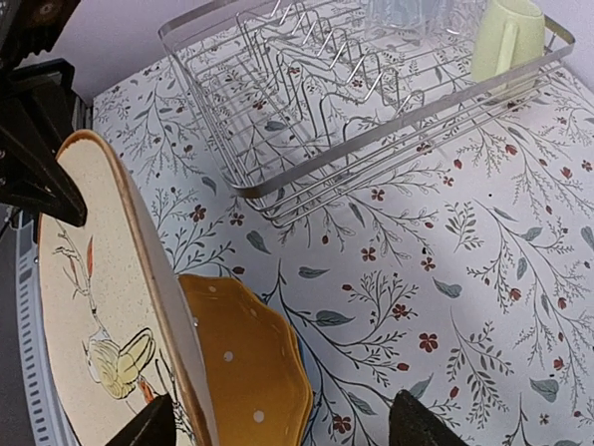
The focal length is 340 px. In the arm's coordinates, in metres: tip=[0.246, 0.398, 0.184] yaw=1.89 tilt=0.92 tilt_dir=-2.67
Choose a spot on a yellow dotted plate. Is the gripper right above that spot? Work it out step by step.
Yellow dotted plate: at (245, 369)
Where the gripper would land: (327, 399)
Error right in the image ≈ -0.051 m
Error up in the image ≈ 0.023 m
Image right, in the arm's axes = (cos(yaw), sin(yaw)) = (cos(1.89), sin(1.89)) = (-0.314, 0.949)
Image up, in the arm's axes = (-sin(yaw), cos(yaw)) = (-0.949, -0.314)
Move = error right × image right + error up × image up = -0.051 × (-0.314, 0.949) + 0.023 × (-0.949, -0.314) = (-0.006, -0.056) m
Target = tip + move = (0.246, 0.398) + (-0.006, -0.056) = (0.240, 0.342) m
Length of the move = √((-0.006)² + (-0.056)²) = 0.056 m
Lined up (within 0.02 m)? 0.056 ≥ 0.02, so no
